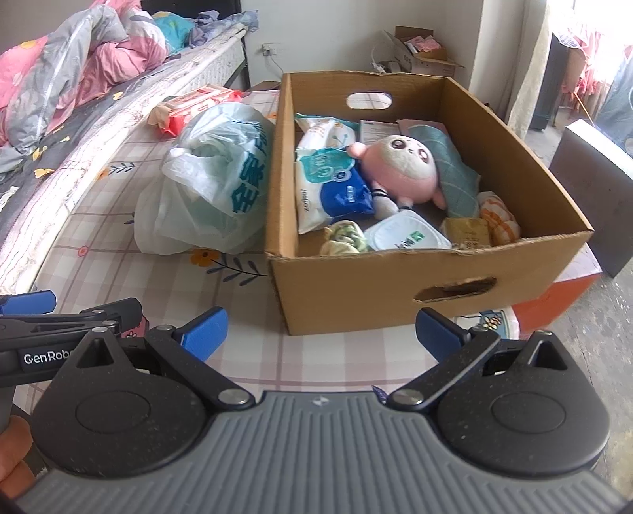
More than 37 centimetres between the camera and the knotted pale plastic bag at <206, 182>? No
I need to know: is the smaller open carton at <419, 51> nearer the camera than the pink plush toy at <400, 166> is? No
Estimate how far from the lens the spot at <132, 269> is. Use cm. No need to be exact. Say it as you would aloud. Thirty-one centimetres
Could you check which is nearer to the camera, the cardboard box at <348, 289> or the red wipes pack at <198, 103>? The cardboard box
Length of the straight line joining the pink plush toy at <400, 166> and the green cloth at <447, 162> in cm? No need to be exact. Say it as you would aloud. Seven centimetres
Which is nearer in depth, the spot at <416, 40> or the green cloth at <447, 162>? The green cloth at <447, 162>
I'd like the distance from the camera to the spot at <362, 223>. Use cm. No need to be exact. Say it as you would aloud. Thirty-two centimetres
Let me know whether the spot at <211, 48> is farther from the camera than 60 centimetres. Yes
